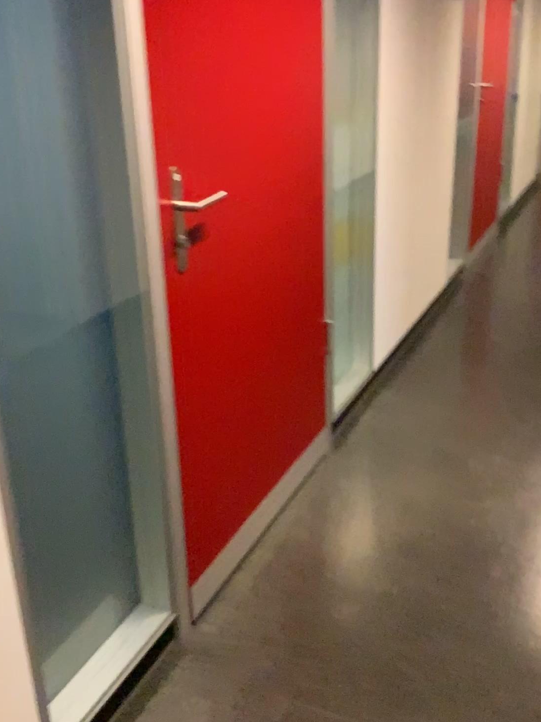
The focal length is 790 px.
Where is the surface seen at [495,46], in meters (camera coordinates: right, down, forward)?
(1.35, -1.89, 4.69)

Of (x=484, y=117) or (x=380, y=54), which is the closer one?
(x=380, y=54)

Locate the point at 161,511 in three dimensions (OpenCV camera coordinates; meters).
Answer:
(-0.25, 0.35, 1.87)

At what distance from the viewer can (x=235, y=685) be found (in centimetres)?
185

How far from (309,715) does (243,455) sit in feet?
2.31

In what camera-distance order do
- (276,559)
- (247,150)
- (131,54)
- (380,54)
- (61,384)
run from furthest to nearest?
(380,54), (276,559), (247,150), (61,384), (131,54)

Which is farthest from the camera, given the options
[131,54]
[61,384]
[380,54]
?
[380,54]

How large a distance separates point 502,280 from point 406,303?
1162mm

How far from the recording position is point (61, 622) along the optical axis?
5.57ft

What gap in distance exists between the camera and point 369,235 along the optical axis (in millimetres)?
2950

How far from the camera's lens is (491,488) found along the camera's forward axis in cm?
257

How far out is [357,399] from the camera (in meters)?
3.13

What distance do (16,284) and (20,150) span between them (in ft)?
0.77

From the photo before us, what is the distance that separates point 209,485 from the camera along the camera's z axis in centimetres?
206

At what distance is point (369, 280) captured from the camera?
3.03 m

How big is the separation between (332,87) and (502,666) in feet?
6.27

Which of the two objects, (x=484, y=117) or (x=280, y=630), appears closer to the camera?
(x=280, y=630)

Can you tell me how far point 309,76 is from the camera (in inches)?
89.4

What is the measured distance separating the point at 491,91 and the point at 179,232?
3.71 meters

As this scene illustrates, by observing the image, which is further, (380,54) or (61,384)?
(380,54)

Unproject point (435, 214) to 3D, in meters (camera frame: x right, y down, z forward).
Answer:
(0.83, -0.74, 3.95)

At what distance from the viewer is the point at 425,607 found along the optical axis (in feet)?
6.78

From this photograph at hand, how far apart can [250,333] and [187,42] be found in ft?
2.58
